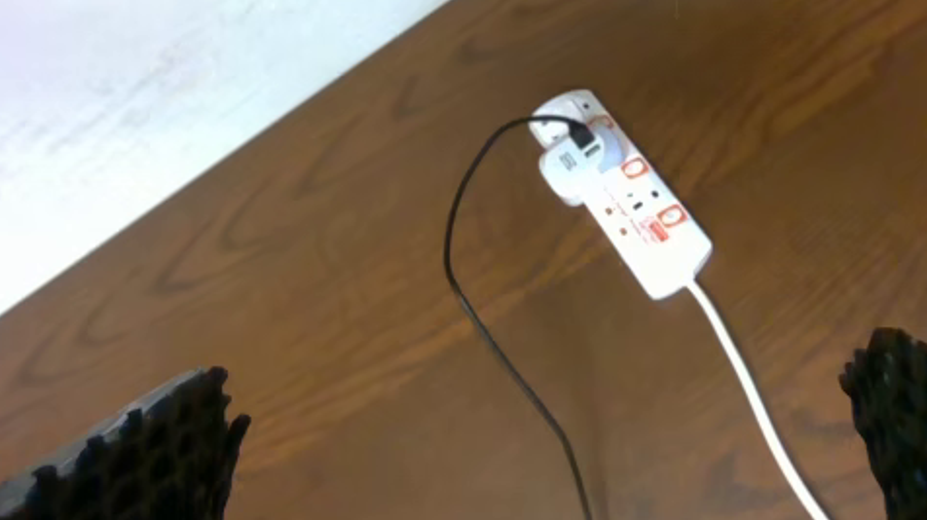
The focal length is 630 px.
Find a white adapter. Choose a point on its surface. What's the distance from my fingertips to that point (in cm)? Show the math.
Where the fingertips would meet: pixel (516, 406), depth ~ 9.5 cm
White adapter: pixel (608, 180), depth ~ 54.8 cm
Forward = object depth - fingertip depth = 54.8 - 9.5 = 45.3 cm
Right of the fingertips ~ 7.9 cm
Down from the fingertips ~ -2.9 cm
Straight-line distance = sqrt(forward**2 + right**2 + down**2) = sqrt(45.3**2 + 7.9**2 + (-2.9)**2) = 46.1 cm
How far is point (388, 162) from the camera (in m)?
0.665
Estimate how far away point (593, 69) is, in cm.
62.8
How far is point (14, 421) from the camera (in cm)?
69.2
